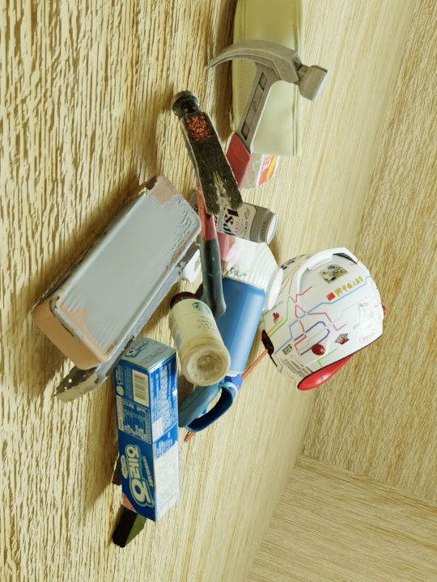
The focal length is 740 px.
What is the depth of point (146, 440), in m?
0.84
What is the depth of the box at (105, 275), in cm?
69.9
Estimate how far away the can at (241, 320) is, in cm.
115.4
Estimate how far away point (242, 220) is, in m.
0.88
